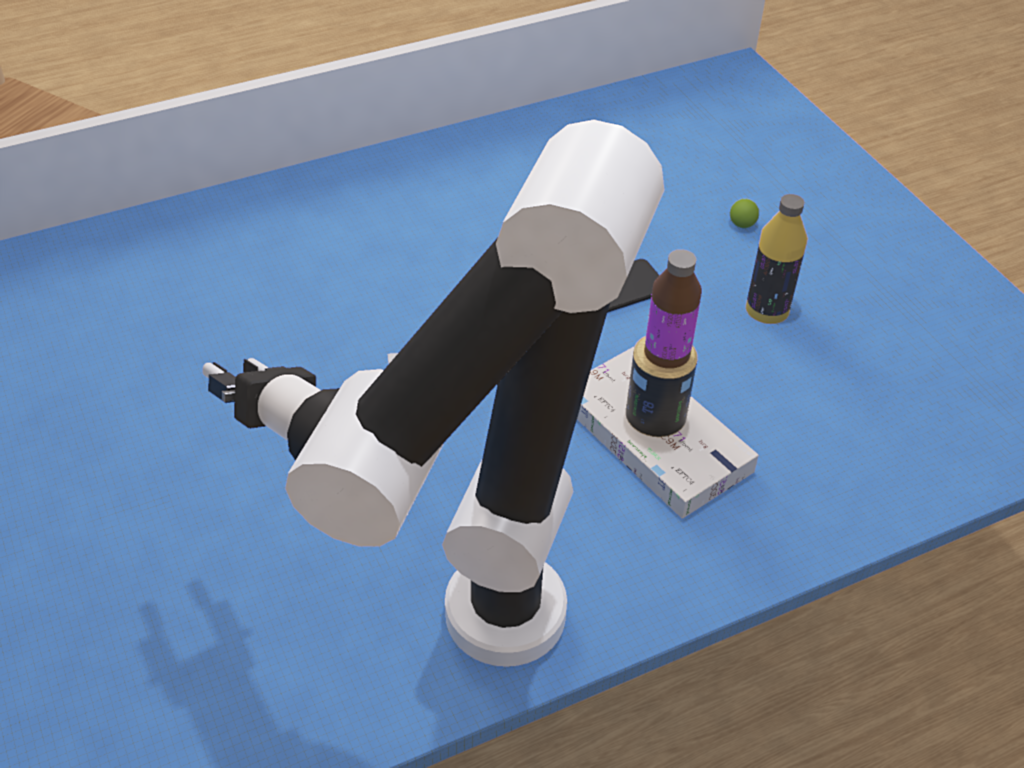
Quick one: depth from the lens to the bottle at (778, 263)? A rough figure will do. Around 1.6 m.
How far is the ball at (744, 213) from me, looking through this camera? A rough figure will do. Around 1.8 m.
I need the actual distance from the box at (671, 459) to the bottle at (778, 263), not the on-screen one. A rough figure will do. Around 0.3 m.
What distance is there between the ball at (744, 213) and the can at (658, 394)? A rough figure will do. Around 0.5 m.
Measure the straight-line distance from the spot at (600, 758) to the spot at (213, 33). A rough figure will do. Around 2.3 m.
